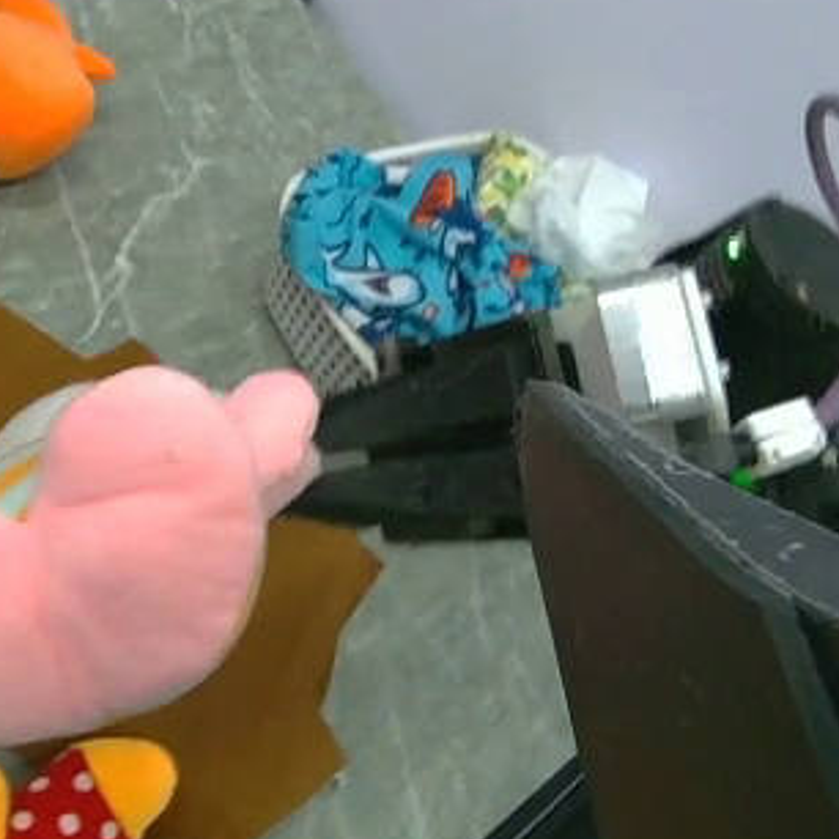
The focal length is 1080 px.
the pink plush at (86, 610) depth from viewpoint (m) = 0.233
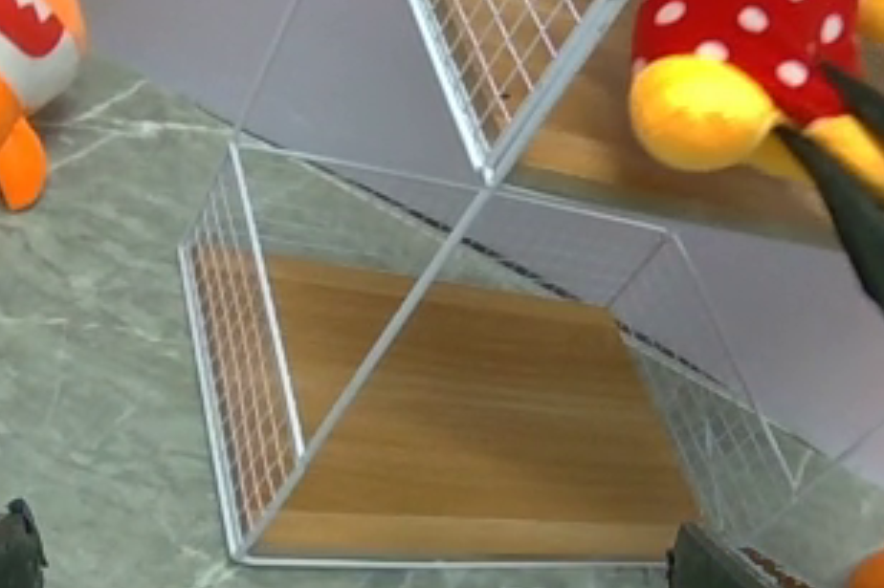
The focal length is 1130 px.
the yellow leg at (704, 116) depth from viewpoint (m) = 0.322
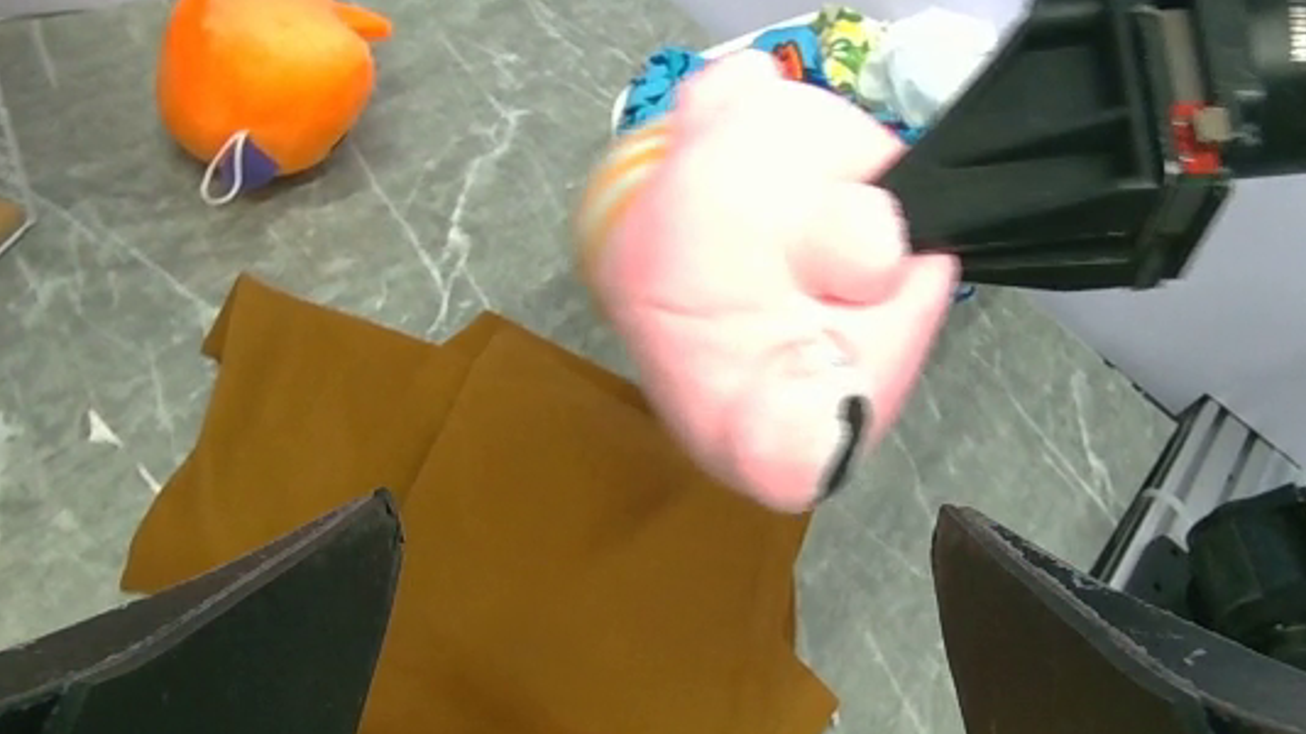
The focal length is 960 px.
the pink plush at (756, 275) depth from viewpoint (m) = 0.237
